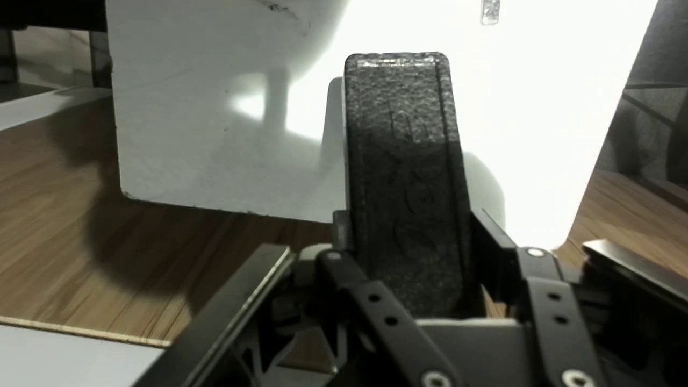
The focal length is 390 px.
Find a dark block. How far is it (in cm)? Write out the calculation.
Location: (400, 117)
Endpoints: (347, 187), (465, 182)
Size in the image = sqrt((465 - 347)^2 + (187 - 182)^2) = 118 px
True size ≈ 4.8 cm
Distance = focal length * true size / size in the image = 390 * 4.8 / 118 = 15.9 cm
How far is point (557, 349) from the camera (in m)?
0.078
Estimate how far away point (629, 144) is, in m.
1.187
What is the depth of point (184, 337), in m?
0.088
